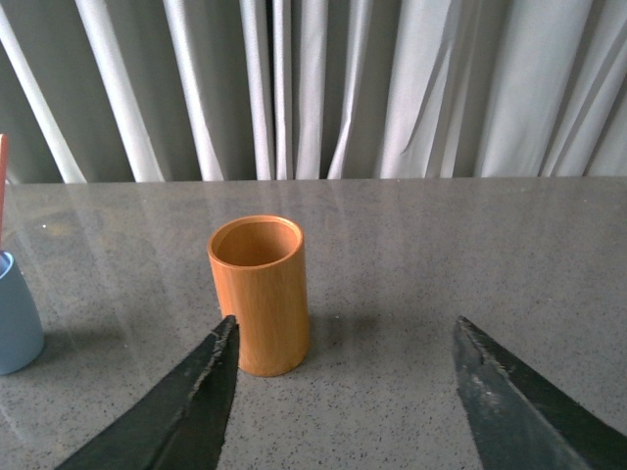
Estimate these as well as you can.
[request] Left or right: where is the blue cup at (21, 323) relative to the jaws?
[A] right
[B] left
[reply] [B] left
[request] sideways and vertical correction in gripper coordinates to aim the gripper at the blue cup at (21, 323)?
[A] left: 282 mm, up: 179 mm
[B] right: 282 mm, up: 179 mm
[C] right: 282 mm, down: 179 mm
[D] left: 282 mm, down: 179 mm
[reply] [D] left: 282 mm, down: 179 mm
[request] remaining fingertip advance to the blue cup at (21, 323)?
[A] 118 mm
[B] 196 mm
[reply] [B] 196 mm
